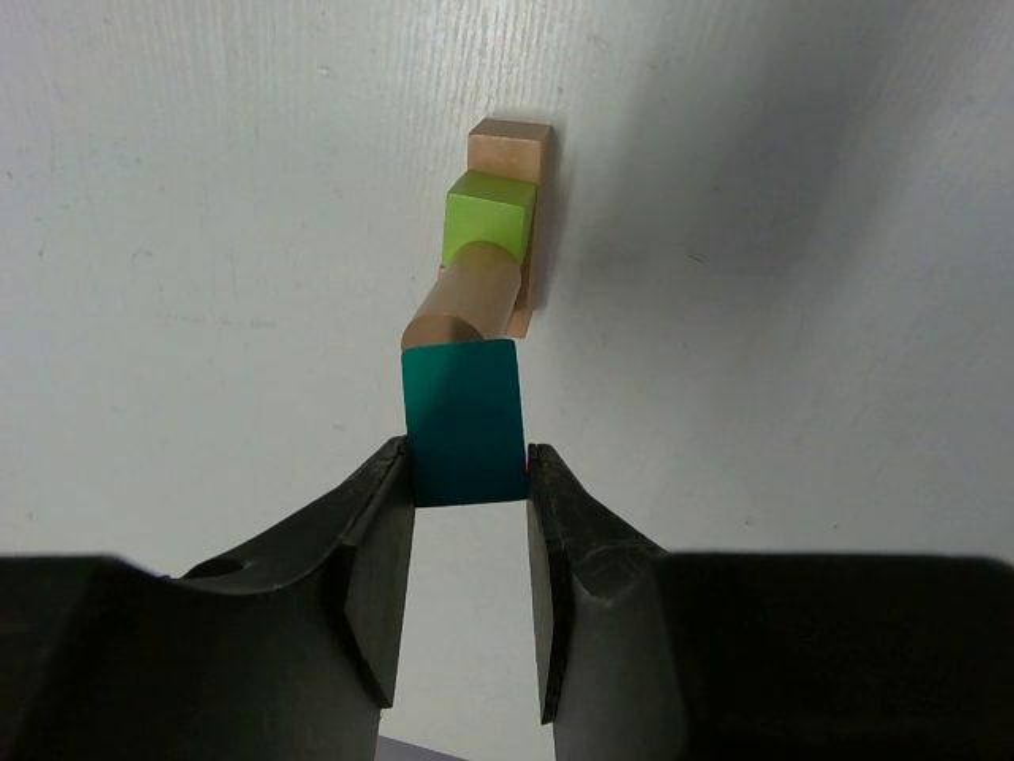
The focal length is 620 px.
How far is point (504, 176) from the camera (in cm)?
20.8
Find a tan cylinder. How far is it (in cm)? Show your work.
Position in the image: (469, 302)
Edge pixels: (433, 287), (504, 331)
Size in pixels = sqrt((504 - 433)^2 + (331 - 287)^2) = 84 px
True size: about 2.3 cm
Depth = focal length * true size / size in pixels = 620 * 2.3 / 84 = 17.0 cm
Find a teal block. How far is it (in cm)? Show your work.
Position in the image: (463, 387)
Edge pixels: (458, 343), (471, 502)
Size in pixels = sqrt((471 - 458)^2 + (502 - 343)^2) = 160 px
True size: about 3.6 cm
Depth = focal length * true size / size in pixels = 620 * 3.6 / 160 = 13.9 cm
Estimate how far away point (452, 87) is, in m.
0.219
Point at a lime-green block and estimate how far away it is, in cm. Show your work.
Position in the image: (491, 210)
Edge pixels: (445, 217), (530, 225)
Size in pixels = sqrt((530 - 445)^2 + (225 - 217)^2) = 85 px
True size: about 2.7 cm
Depth = focal length * true size / size in pixels = 620 * 2.7 / 85 = 19.7 cm
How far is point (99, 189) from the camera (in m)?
0.270
